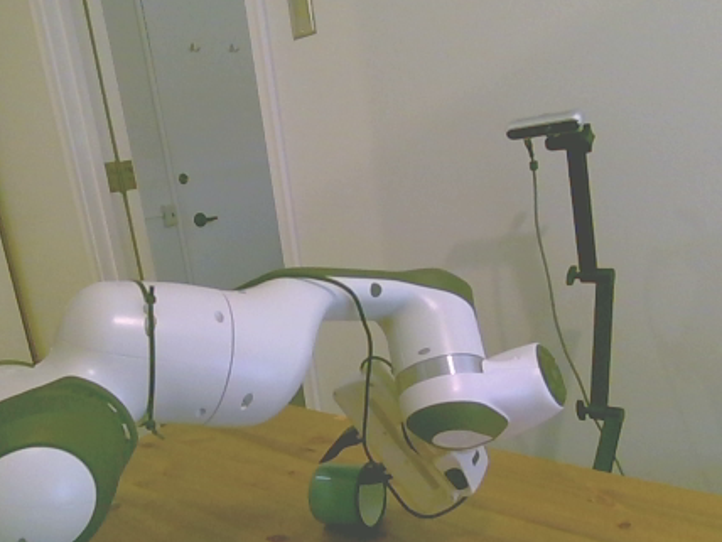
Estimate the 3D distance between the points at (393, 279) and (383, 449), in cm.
25.3
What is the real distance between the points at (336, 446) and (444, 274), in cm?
29.9
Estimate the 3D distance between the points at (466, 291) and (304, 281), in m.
0.201
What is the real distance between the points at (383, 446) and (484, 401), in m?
0.213
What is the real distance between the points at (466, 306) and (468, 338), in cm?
4.0
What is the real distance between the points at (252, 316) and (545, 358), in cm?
32.5
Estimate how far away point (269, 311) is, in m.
0.507
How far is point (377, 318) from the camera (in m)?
0.675
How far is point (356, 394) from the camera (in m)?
0.796
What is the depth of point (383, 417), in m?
0.794
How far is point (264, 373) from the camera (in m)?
0.484
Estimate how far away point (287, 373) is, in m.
0.499
